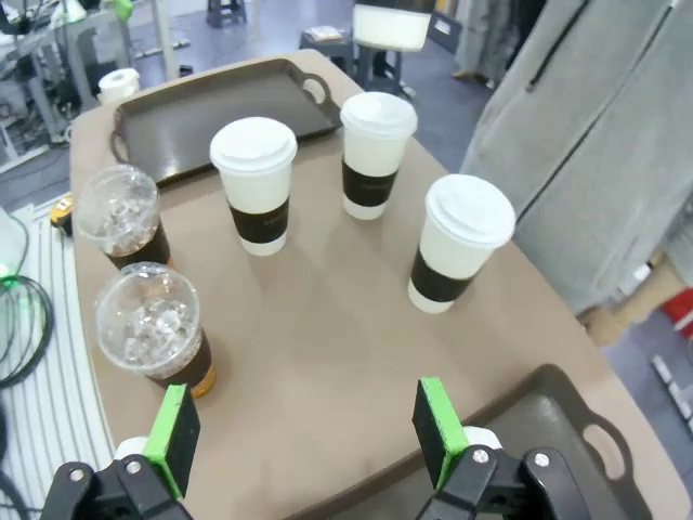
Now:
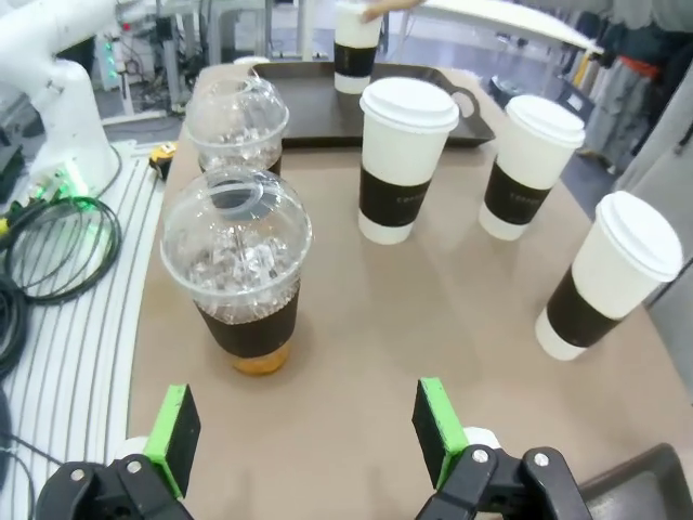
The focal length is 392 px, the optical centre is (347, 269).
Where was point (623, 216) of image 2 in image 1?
[447, 207]
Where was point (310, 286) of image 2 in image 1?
[216, 311]
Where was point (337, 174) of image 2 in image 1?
[212, 199]
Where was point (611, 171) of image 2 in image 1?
[490, 86]
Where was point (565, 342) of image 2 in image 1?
[433, 302]
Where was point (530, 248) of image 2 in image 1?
[394, 220]
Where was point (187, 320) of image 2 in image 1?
hidden
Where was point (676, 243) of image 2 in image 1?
[505, 209]
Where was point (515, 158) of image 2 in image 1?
[359, 157]
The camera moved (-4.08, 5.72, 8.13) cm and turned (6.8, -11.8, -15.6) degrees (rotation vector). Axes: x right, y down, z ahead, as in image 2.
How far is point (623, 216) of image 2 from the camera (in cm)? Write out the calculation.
Match in image 1: (447, 207)
Lens distortion: too large to triangulate
Estimated depth ~ 24.7 cm
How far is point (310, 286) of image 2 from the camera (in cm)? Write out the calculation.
Match in image 1: (216, 311)
Lens distortion: small
Without the rotation = (216, 311) rotated by (-6.8, 11.8, 15.6) degrees = (287, 330)
Shift in y = 330 - 286 = 44 px
Pixels from centre = 330 - 269 = 61 px
Depth = (focal length * move down - pixels from centre * move ahead) / shift = (392 * 5.72 - 61 * 8.13) / 44 = (2242.24 - 495.93) / 44 = 1746.31 / 44 = 39.7 cm
